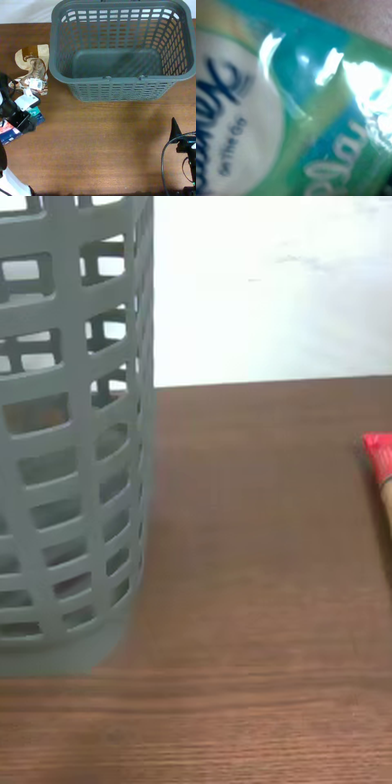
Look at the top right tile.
How far back from the lens is point column 345, row 18? Give it in millimetres.
Answer: The distance from the camera to point column 345, row 18 is 87 millimetres.
How far apart, point to point, are point column 353, row 22 and point column 352, row 16? Give it in millimetres.
Answer: Straight-line distance, point column 353, row 22 to point column 352, row 16: 3 millimetres.
please estimate depth for point column 370, row 32
Give it in millimetres.
Answer: From the lens, point column 370, row 32 is about 94 millimetres away.
Give me the range from the camera to point column 353, row 22. Give it in millimetres.
Answer: The range from the camera to point column 353, row 22 is 89 millimetres.
Tell me the distance from the camera to point column 335, row 16. Give it in millimetres.
Answer: Point column 335, row 16 lies at roughly 85 millimetres from the camera.
Range to point column 386, row 32? Give it in millimetres.
Answer: Relative to the camera, point column 386, row 32 sits at a depth of 97 millimetres.
Estimate the true distance between point column 345, row 18 and point column 335, row 16. Give it in millimetres.
Answer: In the real scene, point column 345, row 18 and point column 335, row 16 are separated by 6 millimetres, point to point.
